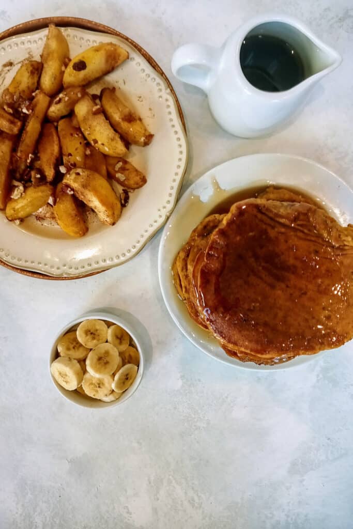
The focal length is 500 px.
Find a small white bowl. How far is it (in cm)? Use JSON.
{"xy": [75, 393], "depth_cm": 45.7}
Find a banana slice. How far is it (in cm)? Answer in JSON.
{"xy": [102, 360], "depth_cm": 44.3}
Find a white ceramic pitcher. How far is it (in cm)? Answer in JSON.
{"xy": [235, 86], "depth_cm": 35.5}
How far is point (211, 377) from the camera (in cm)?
48.2
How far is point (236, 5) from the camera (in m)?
0.430
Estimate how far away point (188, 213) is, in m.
0.424
